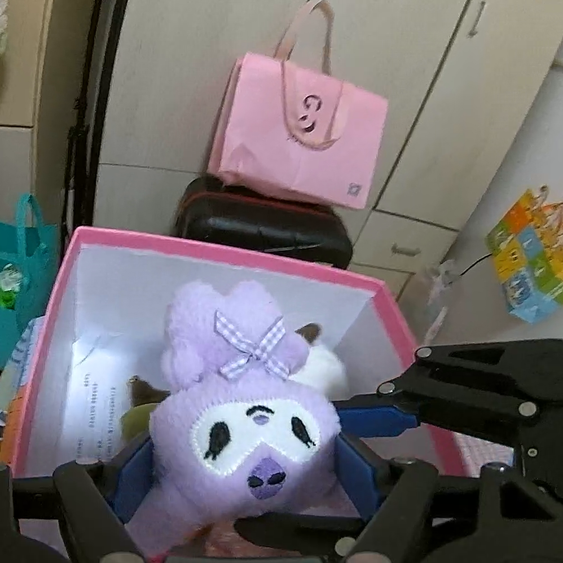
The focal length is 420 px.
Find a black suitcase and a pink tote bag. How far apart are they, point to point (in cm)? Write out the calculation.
Black suitcase: at (214, 212), depth ≈ 74.9 cm
Pink tote bag: at (298, 133), depth ≈ 71.6 cm
Difference across the image ≈ 21.9 cm
Depth difference = 74.9 − 71.6 = 3.3 cm
Straight-line distance = √(difference across the image² + depth difference²) = √(21.9² + 3.3²) = 22.1 cm
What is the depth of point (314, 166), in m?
0.748
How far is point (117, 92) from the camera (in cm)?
69.0
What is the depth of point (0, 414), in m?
0.379
